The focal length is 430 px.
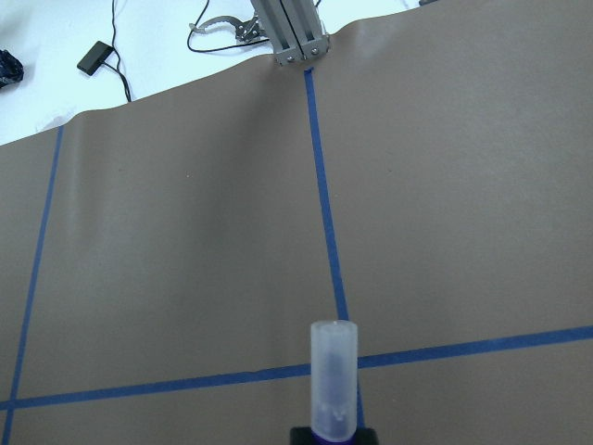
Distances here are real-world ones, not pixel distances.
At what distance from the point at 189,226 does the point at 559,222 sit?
1.254 feet

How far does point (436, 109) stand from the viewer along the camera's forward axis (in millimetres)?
463

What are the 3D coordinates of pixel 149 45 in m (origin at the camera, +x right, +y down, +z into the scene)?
(-0.293, -0.350, 0.853)

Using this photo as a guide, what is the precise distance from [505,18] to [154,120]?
0.460 meters

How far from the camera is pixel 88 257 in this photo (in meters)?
0.538

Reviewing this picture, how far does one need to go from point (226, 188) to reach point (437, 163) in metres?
0.241

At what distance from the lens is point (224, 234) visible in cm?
48.7

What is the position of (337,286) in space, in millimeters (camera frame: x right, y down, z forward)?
(40, 65, 420)

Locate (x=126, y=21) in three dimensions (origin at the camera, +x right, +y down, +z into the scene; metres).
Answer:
(-0.362, -0.424, 0.909)

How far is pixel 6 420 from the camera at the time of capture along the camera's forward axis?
0.481m

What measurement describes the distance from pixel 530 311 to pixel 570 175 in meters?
0.134

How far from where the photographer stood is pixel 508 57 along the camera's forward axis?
460 mm

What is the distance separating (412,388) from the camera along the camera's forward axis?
0.364 m

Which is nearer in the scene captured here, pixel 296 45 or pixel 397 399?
pixel 397 399

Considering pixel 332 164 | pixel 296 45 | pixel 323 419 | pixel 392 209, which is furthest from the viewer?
pixel 296 45

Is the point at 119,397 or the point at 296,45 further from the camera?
the point at 296,45

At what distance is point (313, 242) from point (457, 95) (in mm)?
223

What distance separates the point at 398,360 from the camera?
376 millimetres

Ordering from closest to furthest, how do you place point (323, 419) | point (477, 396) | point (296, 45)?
1. point (323, 419)
2. point (477, 396)
3. point (296, 45)

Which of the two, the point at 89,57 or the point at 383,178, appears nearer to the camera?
the point at 383,178

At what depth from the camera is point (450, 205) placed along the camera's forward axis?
0.417 meters

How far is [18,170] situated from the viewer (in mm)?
653

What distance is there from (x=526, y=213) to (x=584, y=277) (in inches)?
2.79
